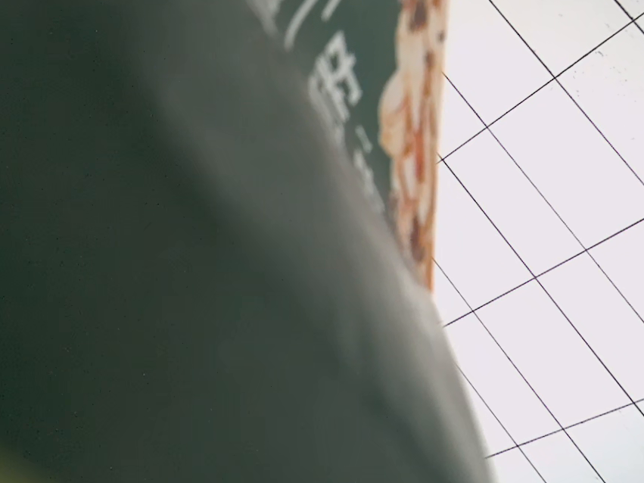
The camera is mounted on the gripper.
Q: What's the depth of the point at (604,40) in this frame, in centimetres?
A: It's about 57.8cm away.
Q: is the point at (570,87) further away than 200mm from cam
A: Yes
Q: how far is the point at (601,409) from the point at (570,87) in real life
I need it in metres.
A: I'd say 0.369m.
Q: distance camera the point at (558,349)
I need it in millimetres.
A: The depth is 709mm.
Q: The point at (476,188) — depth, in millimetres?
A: Looks like 662mm.
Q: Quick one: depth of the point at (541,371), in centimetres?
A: Somewhere near 72.4cm.
